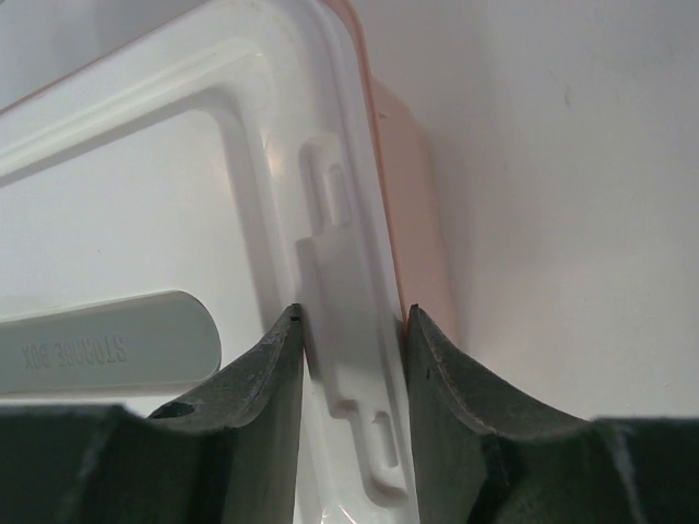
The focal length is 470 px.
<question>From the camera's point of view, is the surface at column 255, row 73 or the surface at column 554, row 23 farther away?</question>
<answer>surface at column 554, row 23</answer>
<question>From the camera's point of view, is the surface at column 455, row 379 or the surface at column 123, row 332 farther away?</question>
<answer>surface at column 123, row 332</answer>
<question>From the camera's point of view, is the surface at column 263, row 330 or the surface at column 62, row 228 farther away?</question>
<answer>surface at column 62, row 228</answer>
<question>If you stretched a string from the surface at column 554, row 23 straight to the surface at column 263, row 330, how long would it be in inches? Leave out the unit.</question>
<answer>8.6</answer>
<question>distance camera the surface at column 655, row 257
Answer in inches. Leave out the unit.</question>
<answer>9.0</answer>
